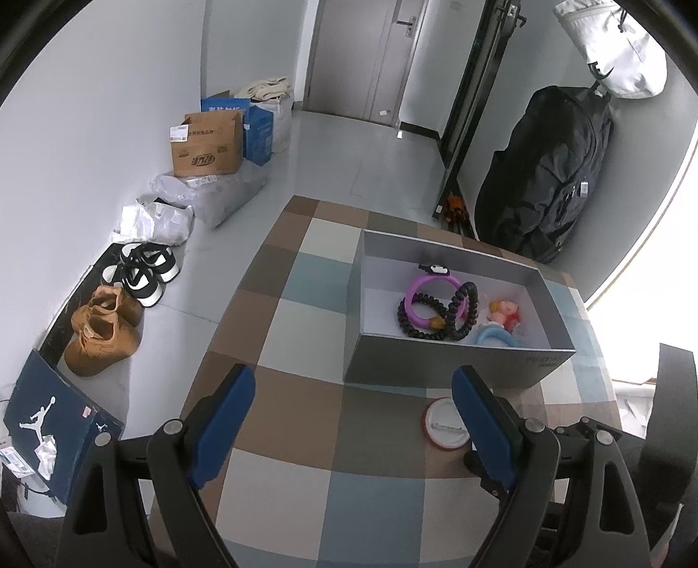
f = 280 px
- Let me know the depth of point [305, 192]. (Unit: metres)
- 1.147 m
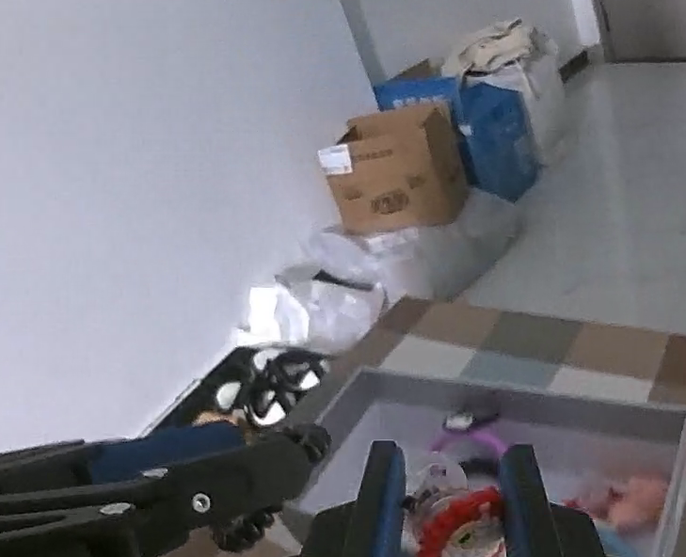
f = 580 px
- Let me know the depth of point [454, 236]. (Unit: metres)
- 1.188 m
